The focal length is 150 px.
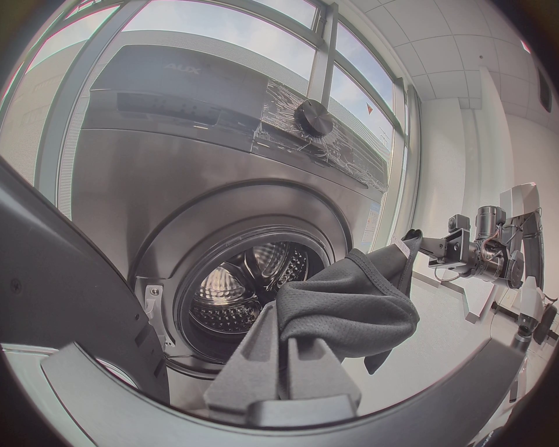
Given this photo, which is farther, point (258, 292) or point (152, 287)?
point (258, 292)

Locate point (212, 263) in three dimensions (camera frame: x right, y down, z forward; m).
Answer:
(-0.088, 0.053, 0.186)

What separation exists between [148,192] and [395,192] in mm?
2331

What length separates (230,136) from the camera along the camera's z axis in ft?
0.505

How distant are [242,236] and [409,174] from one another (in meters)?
2.517

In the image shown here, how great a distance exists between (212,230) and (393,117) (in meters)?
2.442

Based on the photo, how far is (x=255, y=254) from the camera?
1.852 feet

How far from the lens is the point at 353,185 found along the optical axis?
28.2cm

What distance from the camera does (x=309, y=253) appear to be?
0.322 m

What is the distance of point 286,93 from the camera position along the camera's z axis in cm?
17.3

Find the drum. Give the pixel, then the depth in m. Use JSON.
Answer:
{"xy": [244, 287], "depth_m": 0.575}

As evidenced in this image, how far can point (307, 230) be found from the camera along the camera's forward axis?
0.858 feet

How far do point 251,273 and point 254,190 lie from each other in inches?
17.83

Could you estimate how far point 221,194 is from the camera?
17.3 cm

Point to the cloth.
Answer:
(349, 296)

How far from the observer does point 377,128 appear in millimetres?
1406

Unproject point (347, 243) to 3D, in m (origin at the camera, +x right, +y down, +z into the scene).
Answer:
(0.157, 0.046, 0.327)

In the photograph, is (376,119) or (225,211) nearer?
(225,211)

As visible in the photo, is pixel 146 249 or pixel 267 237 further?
pixel 267 237
